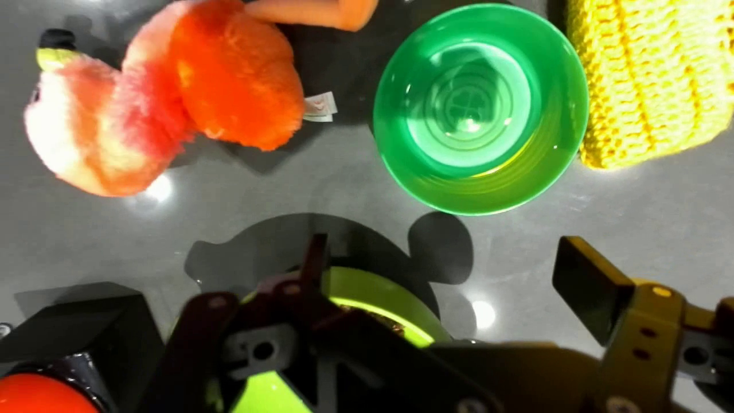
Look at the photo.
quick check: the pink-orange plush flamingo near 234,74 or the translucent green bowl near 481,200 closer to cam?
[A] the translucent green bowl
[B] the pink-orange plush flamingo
[B] the pink-orange plush flamingo
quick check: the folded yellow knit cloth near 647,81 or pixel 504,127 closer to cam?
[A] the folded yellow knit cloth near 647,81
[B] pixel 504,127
[A] the folded yellow knit cloth near 647,81
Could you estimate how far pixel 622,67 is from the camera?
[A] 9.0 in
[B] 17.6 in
[A] 9.0 in
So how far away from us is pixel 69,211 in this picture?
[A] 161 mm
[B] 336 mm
[B] 336 mm
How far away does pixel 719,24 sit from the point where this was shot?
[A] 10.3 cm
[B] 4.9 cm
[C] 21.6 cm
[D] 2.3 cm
[C] 21.6 cm
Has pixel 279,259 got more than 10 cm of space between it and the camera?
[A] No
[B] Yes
[B] Yes
